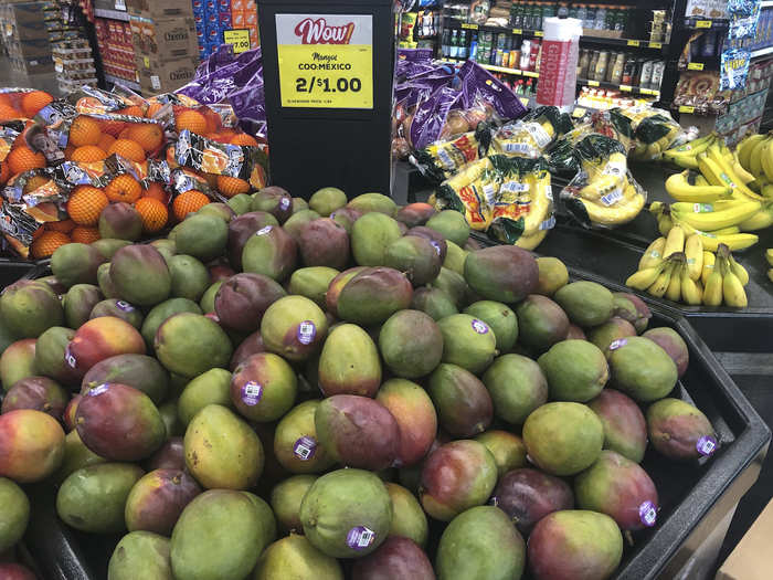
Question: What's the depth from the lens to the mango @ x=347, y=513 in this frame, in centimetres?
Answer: around 91.1 centimetres

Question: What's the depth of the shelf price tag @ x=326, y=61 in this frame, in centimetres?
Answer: around 155.5 centimetres

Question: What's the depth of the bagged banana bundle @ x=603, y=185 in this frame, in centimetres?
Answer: around 182.9 centimetres

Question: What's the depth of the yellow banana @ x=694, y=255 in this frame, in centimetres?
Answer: around 159.8 centimetres

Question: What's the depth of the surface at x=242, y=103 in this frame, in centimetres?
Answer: around 242.8 centimetres

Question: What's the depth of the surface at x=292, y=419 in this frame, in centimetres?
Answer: around 104.3 centimetres

